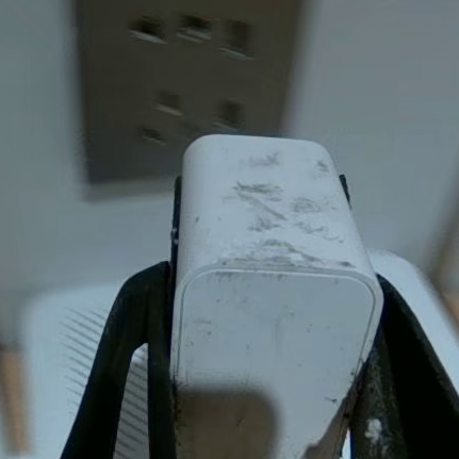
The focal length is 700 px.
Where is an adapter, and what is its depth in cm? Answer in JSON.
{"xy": [268, 320], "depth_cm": 9.8}
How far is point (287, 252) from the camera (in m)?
0.096
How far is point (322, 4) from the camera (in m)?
0.279
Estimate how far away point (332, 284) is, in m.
0.095
